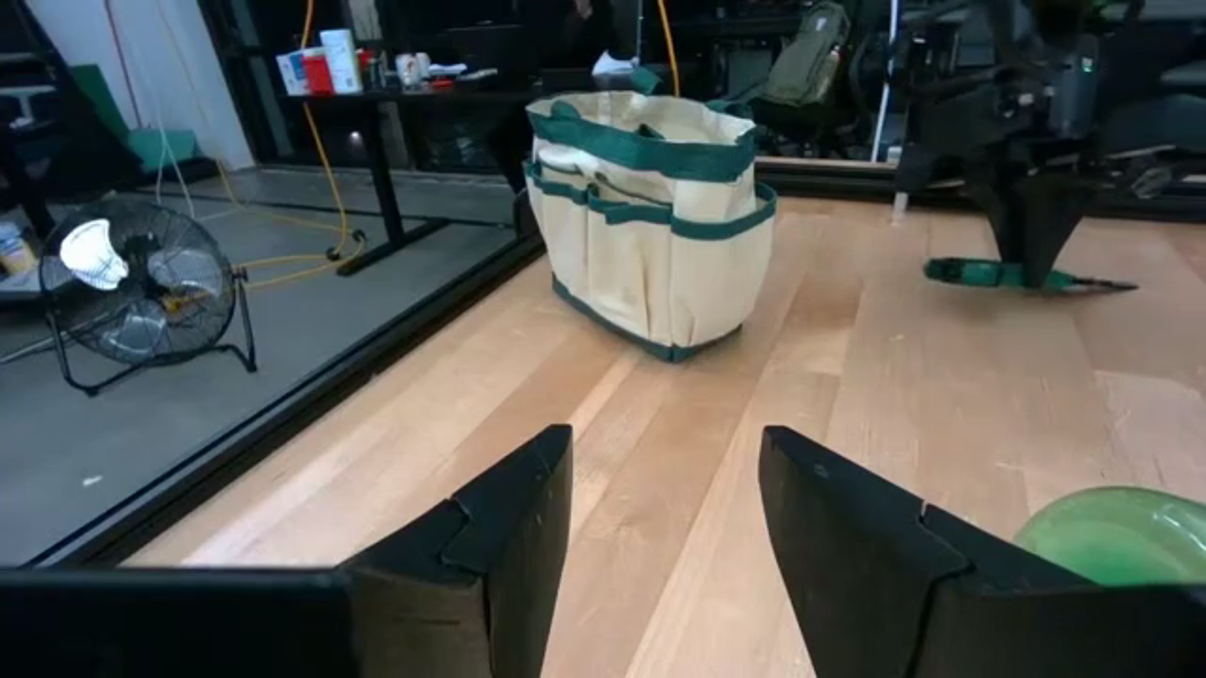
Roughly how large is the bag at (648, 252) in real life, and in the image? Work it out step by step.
True size ≈ 17.1 cm
Opposite edges: (645, 346), (653, 96)
Apparent size = √((653 − 645)² + (346 − 96)²) = 250 px
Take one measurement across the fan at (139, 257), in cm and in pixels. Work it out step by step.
True size ≈ 51.1 cm
Opposite edges: (131, 200), (154, 364)
Apparent size = √((154 − 131)² + (364 − 200)²) = 166 px
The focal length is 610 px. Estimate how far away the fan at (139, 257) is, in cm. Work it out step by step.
Distance from the camera = focal length × true size / apparent size = 610 × 51.1 / 166 = 187.8 cm
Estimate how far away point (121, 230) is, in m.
1.784
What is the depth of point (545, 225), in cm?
42.8
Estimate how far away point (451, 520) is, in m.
0.070
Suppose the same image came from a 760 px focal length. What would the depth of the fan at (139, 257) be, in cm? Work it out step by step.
Distance from the camera = focal length × true size / apparent size = 760 × 51.1 / 166 = 234.0 cm
